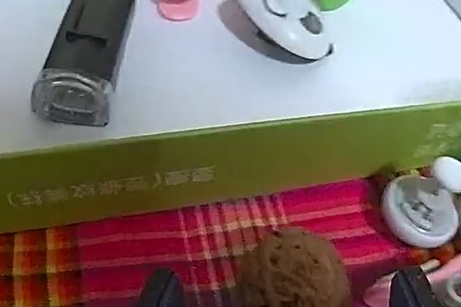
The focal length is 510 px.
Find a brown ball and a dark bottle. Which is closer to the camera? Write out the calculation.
Brown ball: at (296, 287), depth ≈ 11.9 cm
Dark bottle: at (84, 47), depth ≈ 16.1 cm
Comparison: 11.9 < 16.1
Closer to the camera: brown ball
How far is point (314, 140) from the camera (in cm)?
14.7
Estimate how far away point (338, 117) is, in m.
0.144
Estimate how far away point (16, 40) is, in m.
0.187
